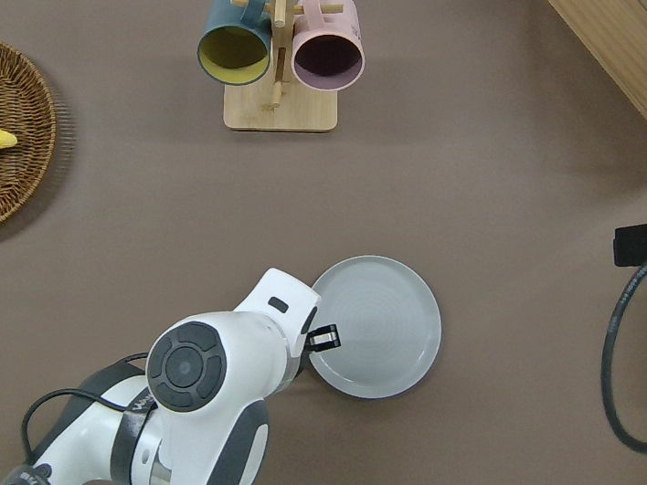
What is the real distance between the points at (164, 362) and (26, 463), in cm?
13.7
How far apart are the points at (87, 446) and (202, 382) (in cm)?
13.5
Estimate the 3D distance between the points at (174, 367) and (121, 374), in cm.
10.8
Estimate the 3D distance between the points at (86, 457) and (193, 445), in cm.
10.6
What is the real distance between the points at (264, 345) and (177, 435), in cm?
10.4
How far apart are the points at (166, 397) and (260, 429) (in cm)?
9.9
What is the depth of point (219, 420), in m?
0.517
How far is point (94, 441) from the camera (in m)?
0.549
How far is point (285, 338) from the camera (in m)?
0.627
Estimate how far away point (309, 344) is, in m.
0.714
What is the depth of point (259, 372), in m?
0.550
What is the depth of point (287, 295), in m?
0.649
